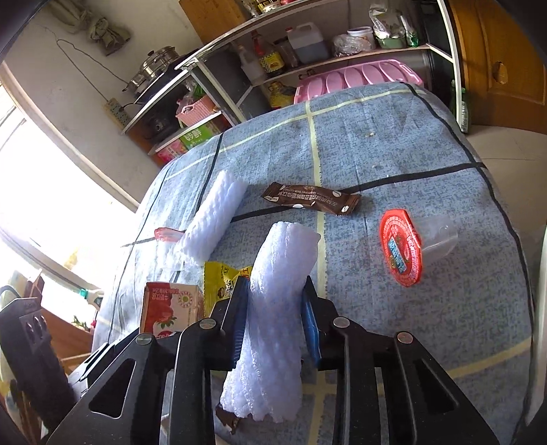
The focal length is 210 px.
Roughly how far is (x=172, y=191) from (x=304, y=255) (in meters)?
0.333

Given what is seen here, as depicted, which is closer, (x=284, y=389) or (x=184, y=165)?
(x=284, y=389)

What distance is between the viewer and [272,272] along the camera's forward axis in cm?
10.6

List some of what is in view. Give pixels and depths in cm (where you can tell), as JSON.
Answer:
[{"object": "white foam net", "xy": [276, 309]}, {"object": "red-lidded cup", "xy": [408, 249], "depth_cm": 9.6}]

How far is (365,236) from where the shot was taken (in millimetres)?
146

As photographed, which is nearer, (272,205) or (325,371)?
(325,371)

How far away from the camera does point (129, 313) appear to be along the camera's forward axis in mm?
236

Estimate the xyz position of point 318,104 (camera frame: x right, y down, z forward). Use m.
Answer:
(0.066, -0.173, 0.275)

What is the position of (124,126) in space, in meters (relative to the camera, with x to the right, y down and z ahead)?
(-0.942, -0.623, 1.011)

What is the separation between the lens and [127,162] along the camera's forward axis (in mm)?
1081

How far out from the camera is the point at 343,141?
215 mm

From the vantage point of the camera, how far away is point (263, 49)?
31.88 inches

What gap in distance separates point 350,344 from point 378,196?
0.130m

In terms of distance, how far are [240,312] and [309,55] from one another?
1135mm

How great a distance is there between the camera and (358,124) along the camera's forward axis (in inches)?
8.61

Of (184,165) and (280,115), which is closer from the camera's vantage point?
(280,115)

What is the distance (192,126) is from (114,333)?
1020 millimetres

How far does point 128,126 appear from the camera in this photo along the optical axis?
3.203 ft
